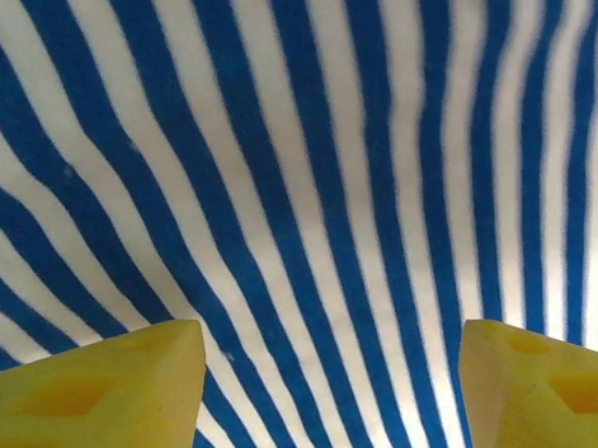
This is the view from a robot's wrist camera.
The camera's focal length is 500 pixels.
I need to know whether the striped cloth at (332, 84) is less than 3 inches from the hand's fingertips. True or false?
True
